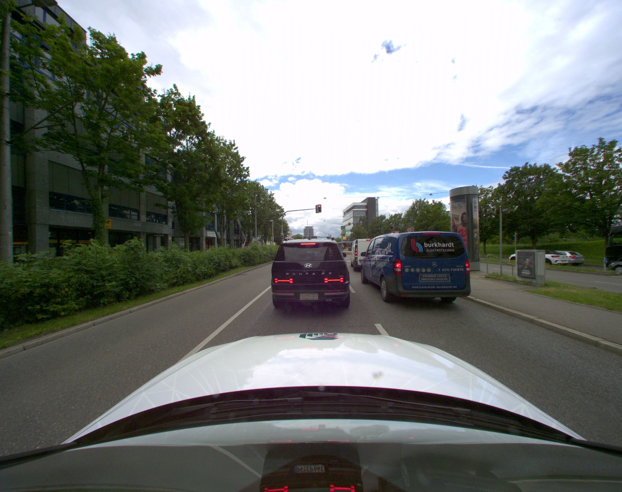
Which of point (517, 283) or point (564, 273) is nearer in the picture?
point (517, 283)

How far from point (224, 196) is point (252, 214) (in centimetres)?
1559

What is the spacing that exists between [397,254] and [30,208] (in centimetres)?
1928

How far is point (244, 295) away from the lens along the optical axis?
7.51 m

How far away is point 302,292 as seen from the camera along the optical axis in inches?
195

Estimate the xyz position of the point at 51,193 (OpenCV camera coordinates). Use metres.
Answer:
(-15.38, -2.96, 13.55)

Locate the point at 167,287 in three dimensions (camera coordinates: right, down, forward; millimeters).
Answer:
(-4754, 1369, 7461)

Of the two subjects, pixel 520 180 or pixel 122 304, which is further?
pixel 520 180

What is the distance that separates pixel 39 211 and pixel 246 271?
38.0 feet

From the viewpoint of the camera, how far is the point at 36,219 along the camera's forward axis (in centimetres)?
1288

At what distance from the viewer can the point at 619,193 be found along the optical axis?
19.7m

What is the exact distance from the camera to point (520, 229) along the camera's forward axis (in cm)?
3452

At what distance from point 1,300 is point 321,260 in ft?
19.4

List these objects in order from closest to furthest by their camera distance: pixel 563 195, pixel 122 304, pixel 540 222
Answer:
1. pixel 122 304
2. pixel 563 195
3. pixel 540 222

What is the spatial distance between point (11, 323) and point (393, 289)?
798 cm

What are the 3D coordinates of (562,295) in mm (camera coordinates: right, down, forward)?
(6594, 1342, 6220)

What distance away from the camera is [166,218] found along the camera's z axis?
24139 millimetres

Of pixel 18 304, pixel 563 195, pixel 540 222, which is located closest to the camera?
pixel 18 304

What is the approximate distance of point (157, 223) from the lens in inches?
899

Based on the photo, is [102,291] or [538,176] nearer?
[102,291]

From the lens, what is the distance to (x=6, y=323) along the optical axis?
14.7 ft

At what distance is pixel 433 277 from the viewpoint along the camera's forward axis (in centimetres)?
555

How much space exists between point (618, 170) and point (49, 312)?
35.4 metres
